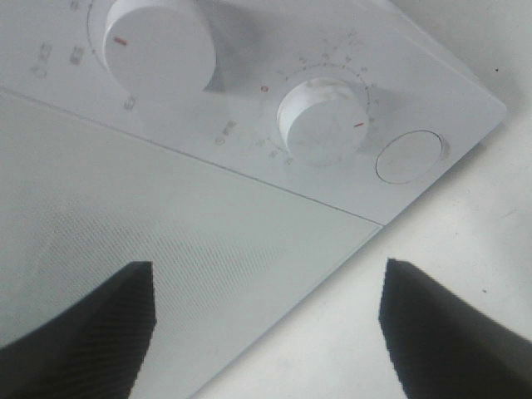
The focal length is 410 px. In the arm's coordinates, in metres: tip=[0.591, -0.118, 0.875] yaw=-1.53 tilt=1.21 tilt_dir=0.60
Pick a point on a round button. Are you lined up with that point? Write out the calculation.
Round button: pixel (409, 157)
Going straight down, the gripper lands at: (511, 346)
Error right in the picture ≈ -0.001 m
Error up in the picture ≈ 0.087 m
Picture right, in the arm's axes = (cos(yaw), sin(yaw)) = (cos(-1.53), sin(-1.53)) = (0.041, -0.999)
Picture up, in the arm's axes = (-sin(yaw), cos(yaw)) = (0.999, 0.041)
Move = error right × picture right + error up × picture up = -0.001 × (0.041, -0.999) + 0.087 × (0.999, 0.041) = (0.087, 0.005) m
Goal = tip + move = (0.591, -0.118) + (0.087, 0.005) = (0.678, -0.113) m
Length of the move = √(0.087² + 0.005²) = 0.087 m
Lined up (within 0.02 m)? 0.087 ≥ 0.02, so no
